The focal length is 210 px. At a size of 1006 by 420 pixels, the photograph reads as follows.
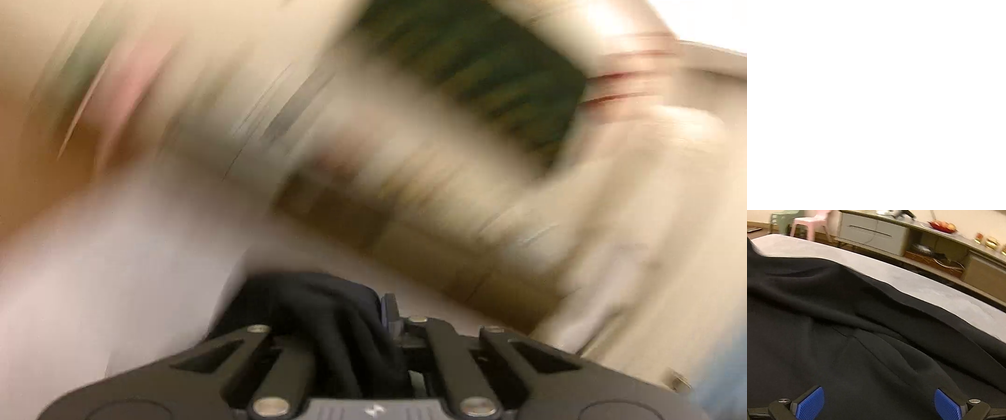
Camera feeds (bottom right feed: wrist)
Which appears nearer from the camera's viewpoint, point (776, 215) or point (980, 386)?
point (980, 386)

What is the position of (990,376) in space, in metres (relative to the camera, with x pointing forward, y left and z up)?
(0.209, -0.132, -0.067)

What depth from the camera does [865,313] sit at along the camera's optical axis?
0.967ft

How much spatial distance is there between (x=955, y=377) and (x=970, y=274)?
4.201 feet

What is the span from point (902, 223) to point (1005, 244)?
0.847m

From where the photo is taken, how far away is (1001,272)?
1.188 meters

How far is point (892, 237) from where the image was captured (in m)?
1.494

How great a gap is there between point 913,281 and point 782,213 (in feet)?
7.343

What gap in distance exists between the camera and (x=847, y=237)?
1684mm

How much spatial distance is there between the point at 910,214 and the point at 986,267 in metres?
0.708

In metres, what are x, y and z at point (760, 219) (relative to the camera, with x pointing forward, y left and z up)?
(2.565, 1.713, 1.476)

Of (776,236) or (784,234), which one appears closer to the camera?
(776,236)

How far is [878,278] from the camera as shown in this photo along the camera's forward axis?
0.446m

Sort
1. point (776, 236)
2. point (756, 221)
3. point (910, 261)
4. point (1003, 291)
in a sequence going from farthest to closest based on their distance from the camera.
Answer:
1. point (756, 221)
2. point (910, 261)
3. point (1003, 291)
4. point (776, 236)

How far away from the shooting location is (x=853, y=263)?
0.504 meters

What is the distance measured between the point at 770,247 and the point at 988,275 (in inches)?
50.06

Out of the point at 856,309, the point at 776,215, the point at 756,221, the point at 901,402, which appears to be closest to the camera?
the point at 901,402

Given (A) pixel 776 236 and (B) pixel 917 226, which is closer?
(A) pixel 776 236

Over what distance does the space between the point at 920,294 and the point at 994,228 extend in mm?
1454

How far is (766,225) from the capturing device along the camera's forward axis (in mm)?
2540

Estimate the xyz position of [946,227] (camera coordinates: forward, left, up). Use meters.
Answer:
(1.455, -0.530, 0.684)

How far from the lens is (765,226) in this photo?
100.52 inches

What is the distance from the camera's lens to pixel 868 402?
0.171 metres
